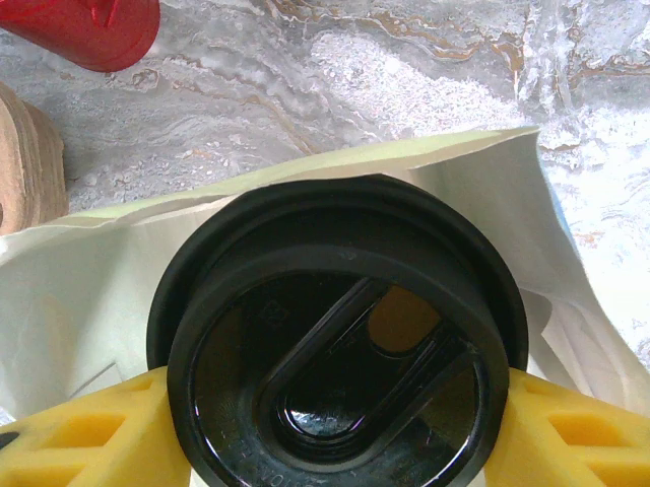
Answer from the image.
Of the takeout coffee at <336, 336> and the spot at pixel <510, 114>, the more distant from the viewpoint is the spot at pixel <510, 114>.
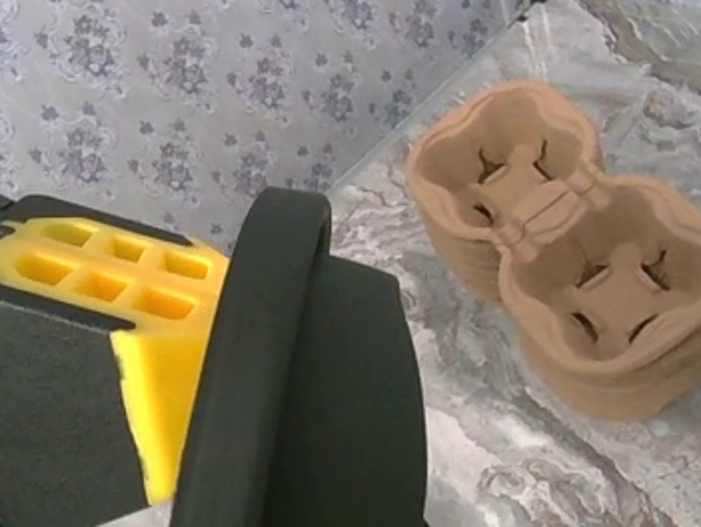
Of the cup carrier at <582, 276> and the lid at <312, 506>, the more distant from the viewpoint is the cup carrier.
